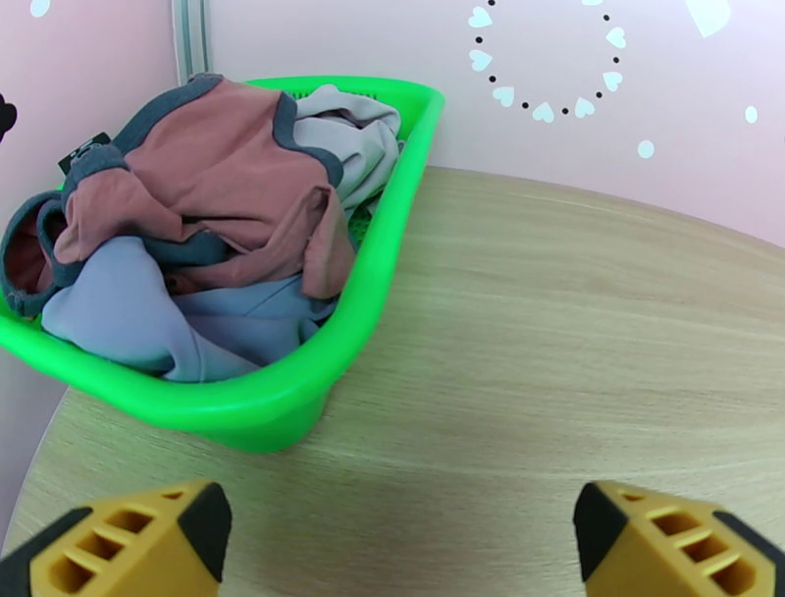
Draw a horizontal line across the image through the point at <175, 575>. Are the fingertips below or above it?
Above

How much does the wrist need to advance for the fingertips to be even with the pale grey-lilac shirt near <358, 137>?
~22.6 centimeters

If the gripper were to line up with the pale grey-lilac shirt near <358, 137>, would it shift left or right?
Left

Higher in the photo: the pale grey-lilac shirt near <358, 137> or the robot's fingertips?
The pale grey-lilac shirt near <358, 137>

